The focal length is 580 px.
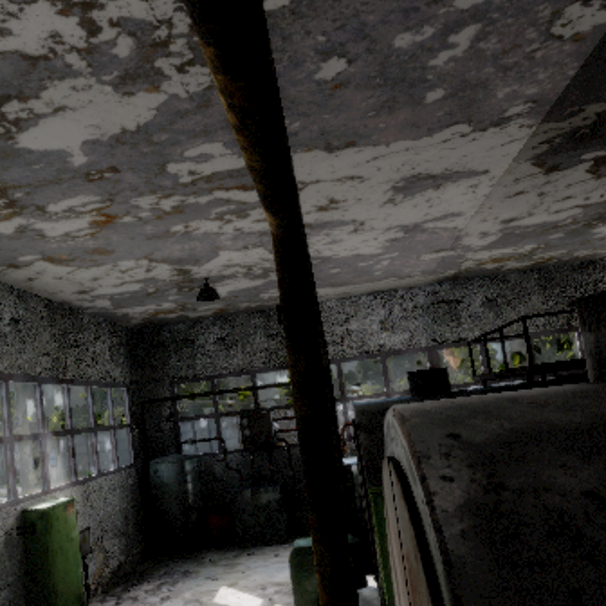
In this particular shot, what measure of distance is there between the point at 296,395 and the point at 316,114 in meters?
5.02

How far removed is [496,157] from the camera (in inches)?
344

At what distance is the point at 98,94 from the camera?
211 inches

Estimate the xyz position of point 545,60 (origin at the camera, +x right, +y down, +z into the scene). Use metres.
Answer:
(2.34, -2.37, 6.37)

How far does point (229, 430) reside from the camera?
163 feet

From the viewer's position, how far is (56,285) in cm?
1158

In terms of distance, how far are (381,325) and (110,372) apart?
8077mm

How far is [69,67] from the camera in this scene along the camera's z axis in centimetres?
491

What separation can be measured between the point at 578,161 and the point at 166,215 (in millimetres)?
6186

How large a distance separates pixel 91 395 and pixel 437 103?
11.0m

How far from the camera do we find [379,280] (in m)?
16.2

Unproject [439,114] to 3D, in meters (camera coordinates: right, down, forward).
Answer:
(1.49, -2.12, 7.10)

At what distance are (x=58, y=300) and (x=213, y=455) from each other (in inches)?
285

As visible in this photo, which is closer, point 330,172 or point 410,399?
point 330,172

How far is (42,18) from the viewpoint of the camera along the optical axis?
430 centimetres

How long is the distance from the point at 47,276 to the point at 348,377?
46.5 meters

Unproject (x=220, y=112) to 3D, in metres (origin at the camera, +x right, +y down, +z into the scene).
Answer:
(-0.89, -1.96, 6.12)

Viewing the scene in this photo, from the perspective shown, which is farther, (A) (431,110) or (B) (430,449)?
(A) (431,110)

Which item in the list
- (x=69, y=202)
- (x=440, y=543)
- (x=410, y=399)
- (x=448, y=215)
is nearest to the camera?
(x=440, y=543)

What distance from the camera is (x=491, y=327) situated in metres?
17.6

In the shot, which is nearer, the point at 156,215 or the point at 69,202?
the point at 69,202

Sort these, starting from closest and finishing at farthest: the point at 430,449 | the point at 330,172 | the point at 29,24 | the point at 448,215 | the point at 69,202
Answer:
1. the point at 430,449
2. the point at 29,24
3. the point at 69,202
4. the point at 330,172
5. the point at 448,215

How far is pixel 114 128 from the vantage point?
237 inches
